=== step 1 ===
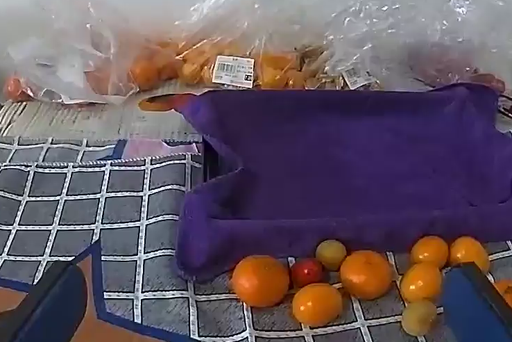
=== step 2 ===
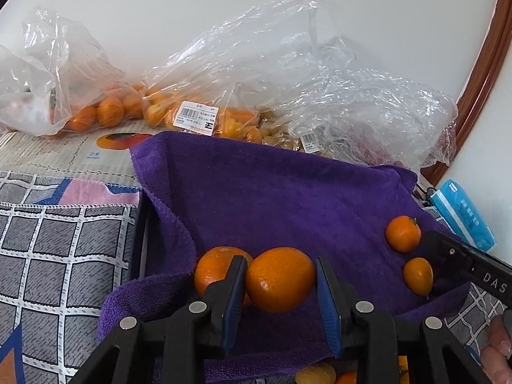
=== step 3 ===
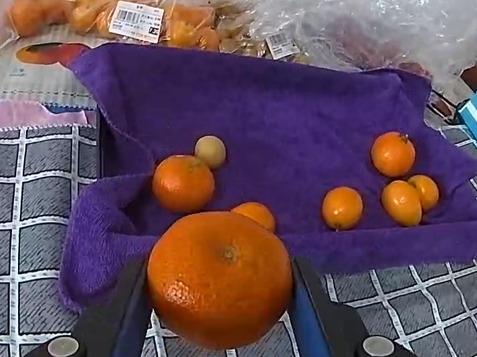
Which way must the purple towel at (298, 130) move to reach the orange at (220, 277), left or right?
Left.
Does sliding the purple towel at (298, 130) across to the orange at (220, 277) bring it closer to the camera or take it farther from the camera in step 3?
Closer.
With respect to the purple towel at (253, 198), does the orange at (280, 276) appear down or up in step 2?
Down.
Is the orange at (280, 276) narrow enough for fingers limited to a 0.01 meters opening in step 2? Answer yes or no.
No.
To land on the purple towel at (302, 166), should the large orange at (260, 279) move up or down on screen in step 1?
Up.
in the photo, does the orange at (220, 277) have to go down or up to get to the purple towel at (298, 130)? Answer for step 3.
Up.
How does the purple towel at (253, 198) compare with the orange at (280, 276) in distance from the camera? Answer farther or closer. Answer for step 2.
Farther.
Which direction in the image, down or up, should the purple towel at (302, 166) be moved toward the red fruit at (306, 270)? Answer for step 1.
Down.
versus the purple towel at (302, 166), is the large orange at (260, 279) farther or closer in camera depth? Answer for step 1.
Closer.
